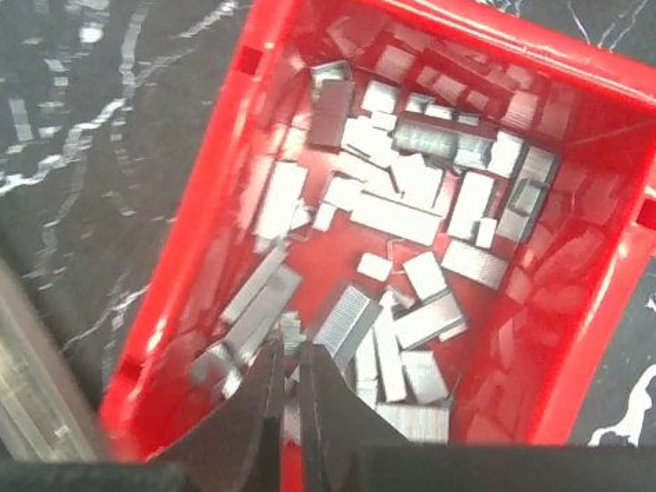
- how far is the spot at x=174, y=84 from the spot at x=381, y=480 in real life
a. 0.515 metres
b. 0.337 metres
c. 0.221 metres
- c.
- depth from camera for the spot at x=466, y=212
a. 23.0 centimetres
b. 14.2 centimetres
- a.
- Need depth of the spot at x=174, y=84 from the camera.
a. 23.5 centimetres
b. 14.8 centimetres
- a.
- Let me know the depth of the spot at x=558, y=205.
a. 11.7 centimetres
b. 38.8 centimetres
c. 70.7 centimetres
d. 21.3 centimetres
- d.
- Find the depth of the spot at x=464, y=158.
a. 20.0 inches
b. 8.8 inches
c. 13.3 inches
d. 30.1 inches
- b.
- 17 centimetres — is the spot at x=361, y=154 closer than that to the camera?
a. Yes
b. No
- b.
